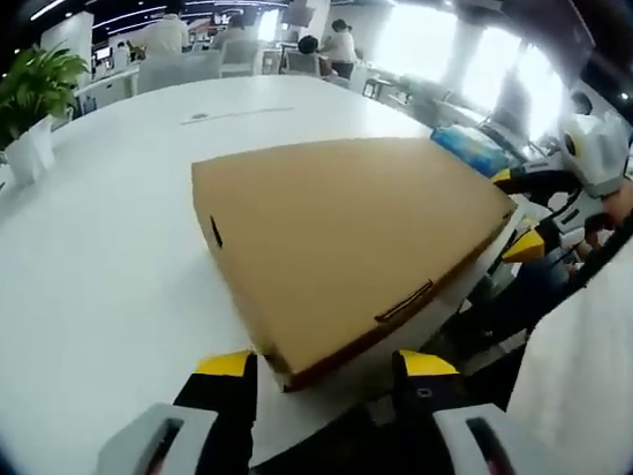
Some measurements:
1. Is it the case that the spot at pixel 225,340 lies farther from the camera than the spot at pixel 147,98? Yes or no?
No
2. i need the depth for the spot at pixel 182,93
In millimetres, please. Just the number.
654
3. At what distance from the camera does the spot at pixel 185,344 appear (millimetres)? Just the number.
155
4. What distance is the spot at pixel 338,338 from the camera at (millimetres)? Just the number.
85
5. So how far away from us is the spot at pixel 458,240 in this picture (millimetres)? Just the number.
138
